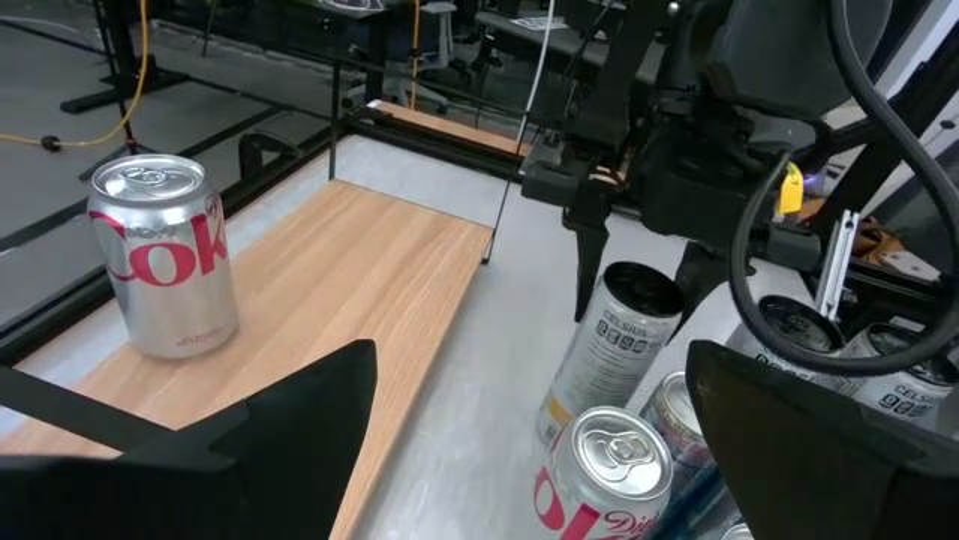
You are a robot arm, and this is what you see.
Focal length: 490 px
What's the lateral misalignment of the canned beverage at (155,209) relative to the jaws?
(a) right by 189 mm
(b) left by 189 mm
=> b
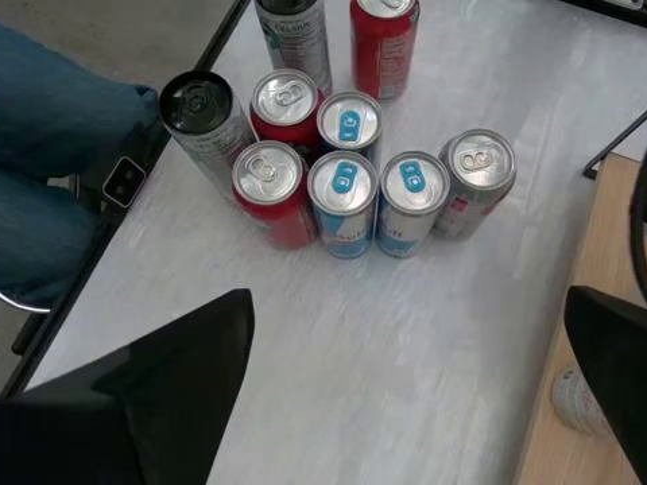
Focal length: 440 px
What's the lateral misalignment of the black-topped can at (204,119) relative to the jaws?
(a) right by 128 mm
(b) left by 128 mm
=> b
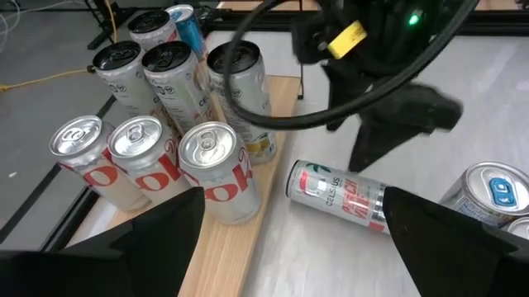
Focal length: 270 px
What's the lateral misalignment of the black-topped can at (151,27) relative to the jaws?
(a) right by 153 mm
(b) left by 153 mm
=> b
